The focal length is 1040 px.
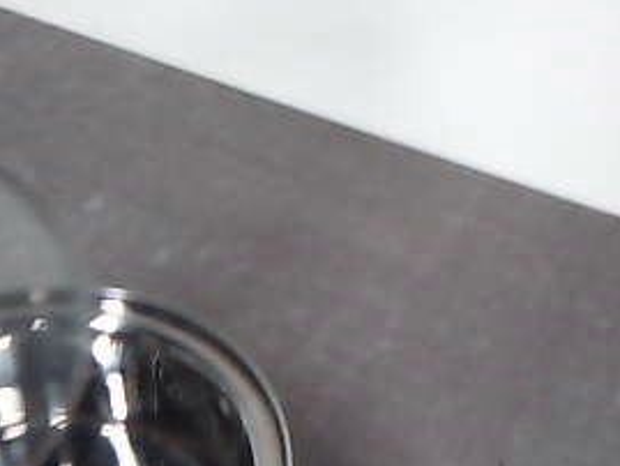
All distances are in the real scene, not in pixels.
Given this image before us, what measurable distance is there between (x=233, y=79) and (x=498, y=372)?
38.3cm

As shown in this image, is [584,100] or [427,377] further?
[584,100]

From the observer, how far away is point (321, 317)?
2.426ft

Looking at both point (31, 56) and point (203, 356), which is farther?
point (31, 56)

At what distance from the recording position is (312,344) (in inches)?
28.33

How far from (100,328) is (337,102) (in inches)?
16.74

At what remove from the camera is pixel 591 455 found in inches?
26.06

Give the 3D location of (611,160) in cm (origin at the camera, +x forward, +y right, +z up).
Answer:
(81.9, 23.9, 5.7)

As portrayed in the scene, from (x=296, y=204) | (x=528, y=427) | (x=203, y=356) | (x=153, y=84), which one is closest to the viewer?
(x=203, y=356)

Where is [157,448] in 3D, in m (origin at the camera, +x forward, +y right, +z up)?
(0.567, -0.083, -0.118)

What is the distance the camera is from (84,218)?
803 millimetres

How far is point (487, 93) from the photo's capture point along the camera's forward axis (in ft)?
2.734

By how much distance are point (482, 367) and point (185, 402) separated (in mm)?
251

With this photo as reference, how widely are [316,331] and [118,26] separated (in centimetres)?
38.8

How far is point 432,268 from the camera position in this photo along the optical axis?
30.88 inches

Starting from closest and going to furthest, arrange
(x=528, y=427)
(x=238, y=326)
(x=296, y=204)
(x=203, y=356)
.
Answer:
(x=203, y=356) < (x=528, y=427) < (x=238, y=326) < (x=296, y=204)

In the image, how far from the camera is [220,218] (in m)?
0.814

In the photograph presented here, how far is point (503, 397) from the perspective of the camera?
693 mm

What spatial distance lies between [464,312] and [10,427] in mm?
335

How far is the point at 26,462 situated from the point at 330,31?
1.466ft

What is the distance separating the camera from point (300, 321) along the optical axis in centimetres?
73.6

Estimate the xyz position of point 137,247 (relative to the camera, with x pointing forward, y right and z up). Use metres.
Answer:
(0.782, -0.129, -0.011)

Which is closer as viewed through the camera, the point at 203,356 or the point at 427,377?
the point at 203,356
